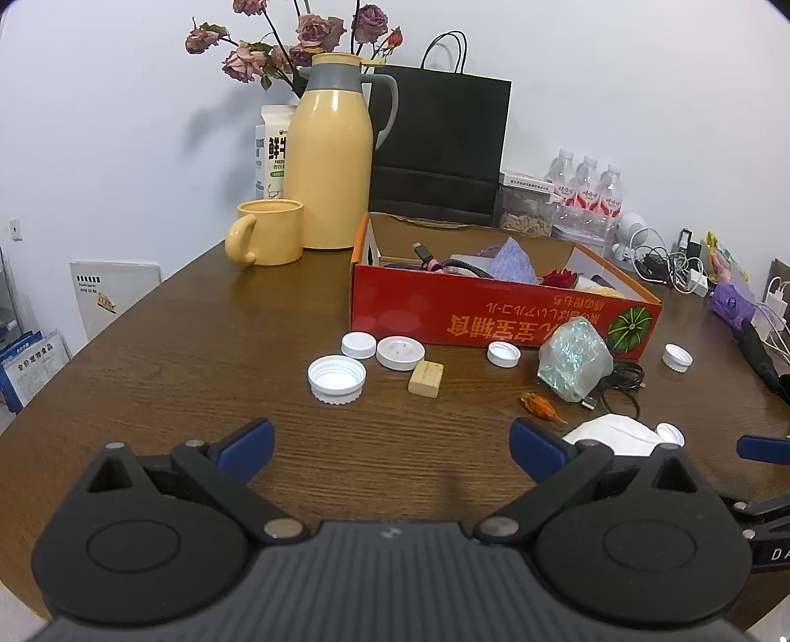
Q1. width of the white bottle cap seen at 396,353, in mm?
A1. 39

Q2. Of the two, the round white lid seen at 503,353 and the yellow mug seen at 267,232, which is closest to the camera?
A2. round white lid

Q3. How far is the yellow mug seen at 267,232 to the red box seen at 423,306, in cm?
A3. 26.0

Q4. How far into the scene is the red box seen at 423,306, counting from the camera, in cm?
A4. 31.5

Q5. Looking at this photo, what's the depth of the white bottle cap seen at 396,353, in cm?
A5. 30.2

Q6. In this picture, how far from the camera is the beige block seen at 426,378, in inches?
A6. 10.7

